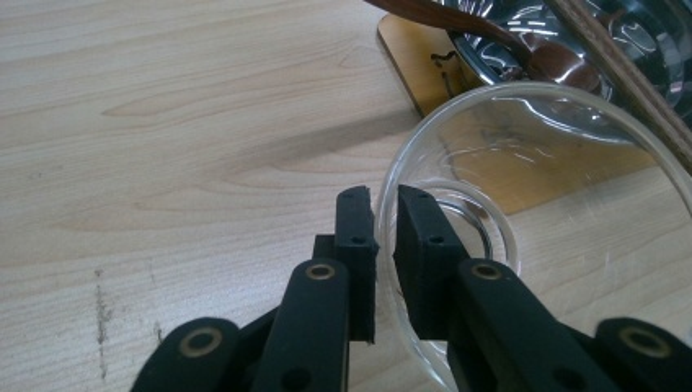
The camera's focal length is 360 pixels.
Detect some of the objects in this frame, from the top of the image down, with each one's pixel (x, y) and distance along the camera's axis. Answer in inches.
wooden spoon: [542, 59]; 7.6 in
wooden board: [426, 61]; 8.1 in
brown wooden stick: [647, 103]; 5.4 in

